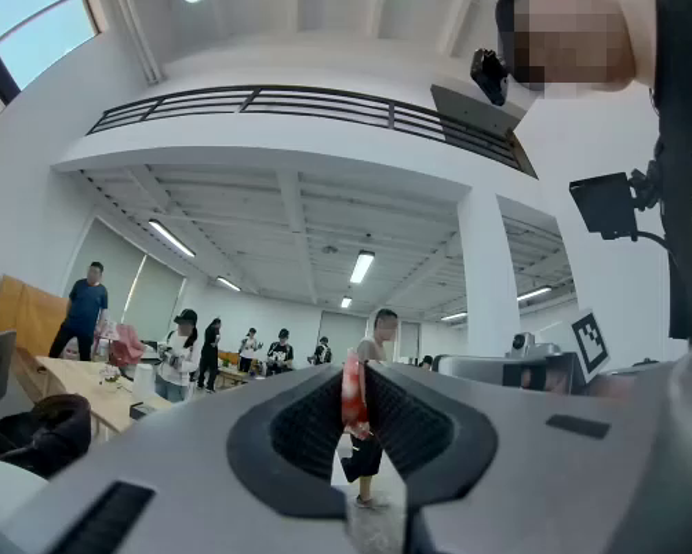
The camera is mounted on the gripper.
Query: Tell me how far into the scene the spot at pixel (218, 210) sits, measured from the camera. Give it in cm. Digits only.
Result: 245.5
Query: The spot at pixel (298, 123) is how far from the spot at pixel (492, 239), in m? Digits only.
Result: 1.633
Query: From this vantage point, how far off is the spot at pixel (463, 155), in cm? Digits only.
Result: 138.5
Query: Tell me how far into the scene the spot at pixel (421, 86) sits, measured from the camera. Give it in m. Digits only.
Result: 2.304
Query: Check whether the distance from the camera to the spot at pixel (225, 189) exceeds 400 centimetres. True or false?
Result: false
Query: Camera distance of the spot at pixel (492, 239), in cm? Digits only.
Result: 116.9
